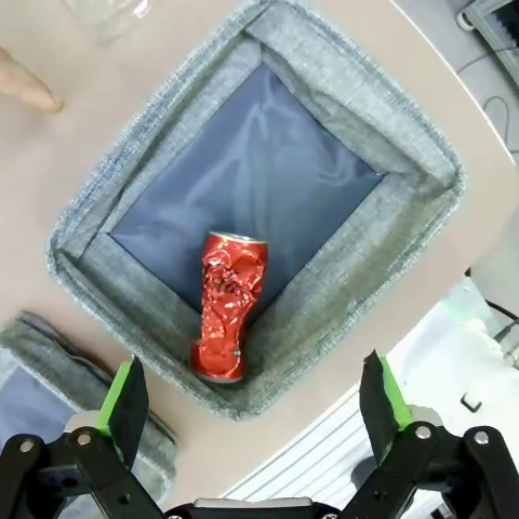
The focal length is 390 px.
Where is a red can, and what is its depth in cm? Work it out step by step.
Location: (227, 306)
Edges: (209, 379), (240, 236)
Apparent size = sqrt((240 - 209)^2 + (379 - 236)^2) = 146 px
Real size: about 12.1 cm
Depth = focal length * real size / apparent size = 390 * 12.1 / 146 = 32.3 cm
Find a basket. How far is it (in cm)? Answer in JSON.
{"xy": [88, 231], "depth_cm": 31.1}
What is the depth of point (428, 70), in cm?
32.9
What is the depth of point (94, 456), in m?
0.086
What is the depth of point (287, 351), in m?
0.341
